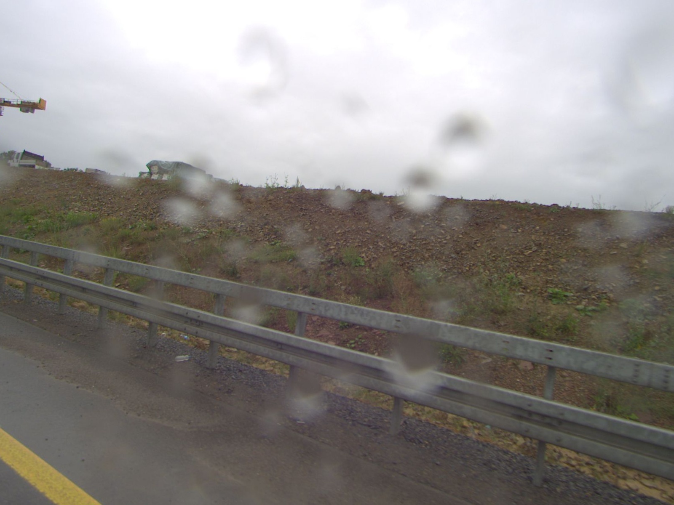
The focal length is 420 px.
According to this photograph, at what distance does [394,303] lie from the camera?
32.0 ft

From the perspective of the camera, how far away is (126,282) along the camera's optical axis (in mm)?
12637

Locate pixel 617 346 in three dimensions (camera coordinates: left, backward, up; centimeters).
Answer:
(-513, -763, -166)

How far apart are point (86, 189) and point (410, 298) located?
22067mm

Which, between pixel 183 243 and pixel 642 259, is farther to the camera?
pixel 183 243

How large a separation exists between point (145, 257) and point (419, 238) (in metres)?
9.15

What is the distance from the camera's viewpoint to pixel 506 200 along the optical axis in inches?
555

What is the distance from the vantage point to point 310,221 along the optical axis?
49.4ft

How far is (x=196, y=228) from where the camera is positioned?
16159 mm

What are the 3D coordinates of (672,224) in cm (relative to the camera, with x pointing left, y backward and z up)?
(-867, -1091, 70)

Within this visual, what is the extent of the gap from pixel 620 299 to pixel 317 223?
363 inches

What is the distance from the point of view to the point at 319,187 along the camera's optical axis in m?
18.1

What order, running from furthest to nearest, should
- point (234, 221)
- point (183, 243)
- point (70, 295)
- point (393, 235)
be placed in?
1. point (234, 221)
2. point (183, 243)
3. point (393, 235)
4. point (70, 295)

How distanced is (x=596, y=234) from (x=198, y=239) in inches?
495

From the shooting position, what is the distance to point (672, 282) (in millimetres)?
9066

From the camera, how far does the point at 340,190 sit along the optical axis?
53.3 ft

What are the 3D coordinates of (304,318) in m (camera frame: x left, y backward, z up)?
(0.38, -4.81, -0.74)

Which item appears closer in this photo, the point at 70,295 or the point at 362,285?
the point at 70,295

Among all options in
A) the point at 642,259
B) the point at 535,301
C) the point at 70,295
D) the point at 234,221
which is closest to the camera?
the point at 70,295

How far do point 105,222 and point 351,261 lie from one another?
11447 mm

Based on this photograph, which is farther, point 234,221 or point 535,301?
point 234,221

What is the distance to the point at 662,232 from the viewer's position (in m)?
10.7

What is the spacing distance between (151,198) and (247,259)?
389 inches
